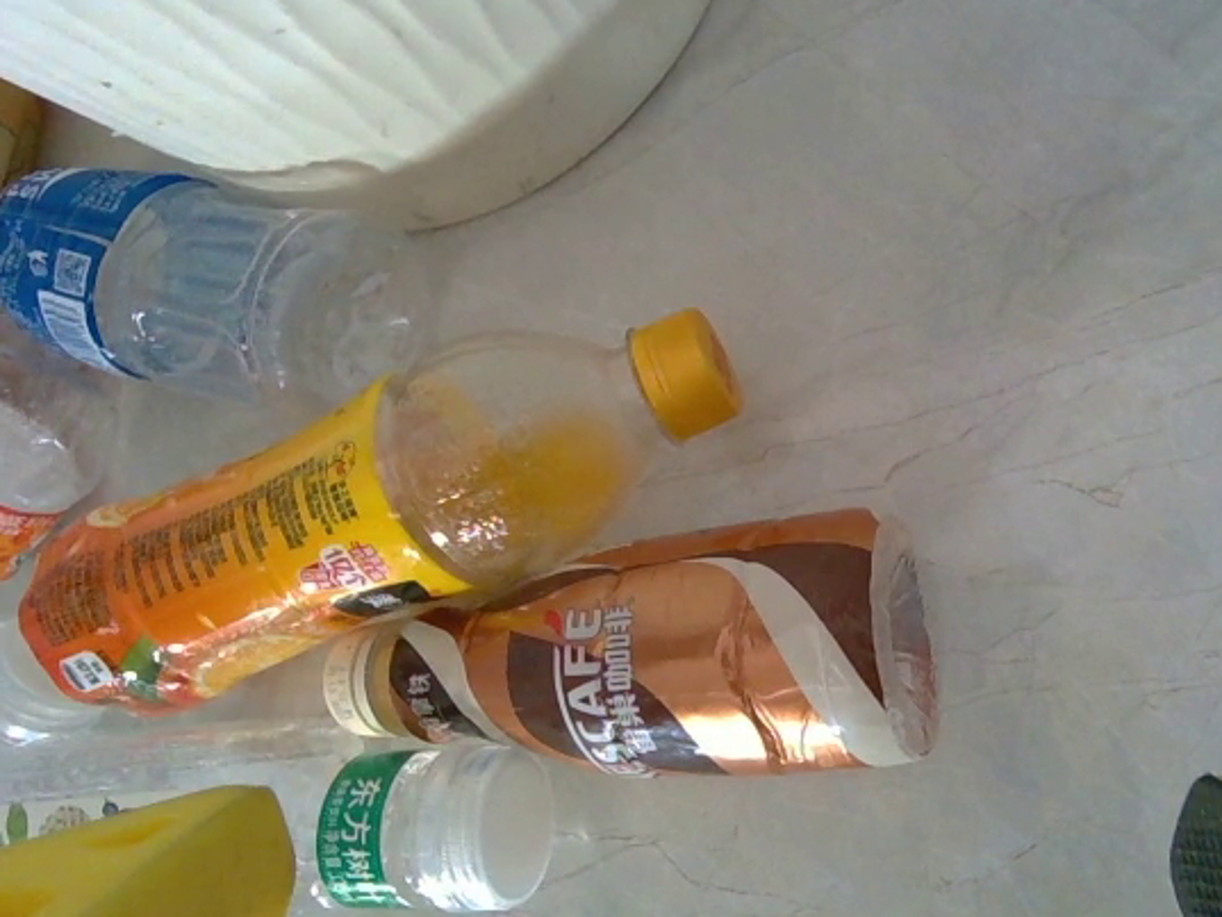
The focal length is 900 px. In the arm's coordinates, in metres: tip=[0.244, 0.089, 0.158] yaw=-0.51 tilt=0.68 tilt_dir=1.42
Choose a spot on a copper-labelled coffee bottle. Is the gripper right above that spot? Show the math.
Copper-labelled coffee bottle: pixel (686, 670)
Where the gripper would land: (853, 741)
Offset right in the image ≈ -0.034 m
Offset up in the image ≈ 0.014 m
Image right, in the arm's axes = (cos(yaw), sin(yaw)) = (cos(-0.51), sin(-0.51)) = (0.873, -0.488)
Image up, in the arm's axes = (-sin(yaw), cos(yaw)) = (0.488, 0.873)
Move = offset right · image right + offset up · image up = -0.034 · (0.873, -0.488) + 0.014 · (0.488, 0.873) = (-0.023, 0.029) m
Goal = tip + move = (0.244, 0.089) + (-0.023, 0.029) = (0.221, 0.118) m
Length of the move = √((-0.023)² + 0.029²) = 0.037 m
Lined up (within 0.02 m)? 0.037 ≥ 0.02, so no
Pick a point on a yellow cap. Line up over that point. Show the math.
Yellow cap: pixel (688, 376)
Where the gripper would land: (853, 741)
Offset right in the image ≈ -0.038 m
Offset up in the image ≈ 0.082 m
Image right, in the arm's axes = (cos(yaw), sin(yaw)) = (cos(-0.51), sin(-0.51)) = (0.873, -0.488)
Image up, in the arm's axes = (-sin(yaw), cos(yaw)) = (0.488, 0.873)
Move = offset right · image right + offset up · image up = -0.038 · (0.873, -0.488) + 0.082 · (0.488, 0.873) = (0.007, 0.090) m
Goal = tip + move = (0.244, 0.089) + (0.007, 0.090) = (0.251, 0.179) m
Length of the move = √(0.007² + 0.090²) = 0.090 m
Already lined up (within 0.02 m)? 0.090 ≥ 0.02, so no
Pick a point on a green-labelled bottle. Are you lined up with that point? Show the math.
Green-labelled bottle: pixel (431, 831)
Where the gripper would land: (853, 741)
Offset right in the image ≈ -0.105 m
Offset up in the image ≈ -0.025 m
Image right, in the arm's axes = (cos(yaw), sin(yaw)) = (cos(-0.51), sin(-0.51)) = (0.873, -0.488)
Image up, in the arm's axes = (-sin(yaw), cos(yaw)) = (0.488, 0.873)
Move = offset right · image right + offset up · image up = -0.105 · (0.873, -0.488) + (-0.025) · (0.488, 0.873) = (-0.104, 0.029) m
Goal = tip + move = (0.244, 0.089) + (-0.104, 0.029) = (0.140, 0.118) m
Length of the move = √((-0.104)² + 0.029²) = 0.108 m
Lined up (within 0.02 m)? 0.108 ≥ 0.02, so no
